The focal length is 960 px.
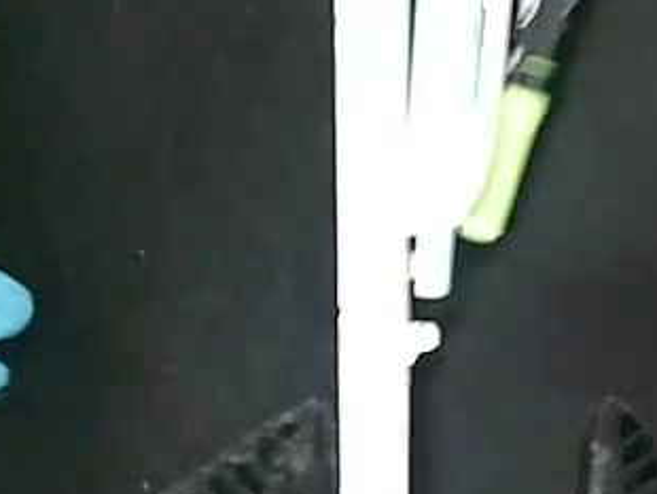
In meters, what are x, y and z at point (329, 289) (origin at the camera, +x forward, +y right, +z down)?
(0.179, 0.000, 0.008)

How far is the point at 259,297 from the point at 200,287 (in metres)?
0.01

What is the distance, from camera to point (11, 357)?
0.19m

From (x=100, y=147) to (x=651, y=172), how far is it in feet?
0.32

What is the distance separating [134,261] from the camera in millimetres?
182

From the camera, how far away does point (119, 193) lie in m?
0.18

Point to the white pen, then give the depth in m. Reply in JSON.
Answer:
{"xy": [376, 278], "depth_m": 0.169}

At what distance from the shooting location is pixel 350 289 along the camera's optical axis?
171 mm

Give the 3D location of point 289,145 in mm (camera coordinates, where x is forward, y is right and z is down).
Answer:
(174, -7, -18)

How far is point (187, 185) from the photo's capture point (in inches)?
7.02

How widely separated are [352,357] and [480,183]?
0.126 feet

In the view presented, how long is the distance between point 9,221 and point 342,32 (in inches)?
2.79

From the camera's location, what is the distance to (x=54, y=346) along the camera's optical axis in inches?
7.31

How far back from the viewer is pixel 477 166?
0.546ft

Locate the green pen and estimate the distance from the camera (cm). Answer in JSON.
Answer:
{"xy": [516, 151], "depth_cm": 16.8}

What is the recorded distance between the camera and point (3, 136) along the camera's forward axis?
18.1 cm
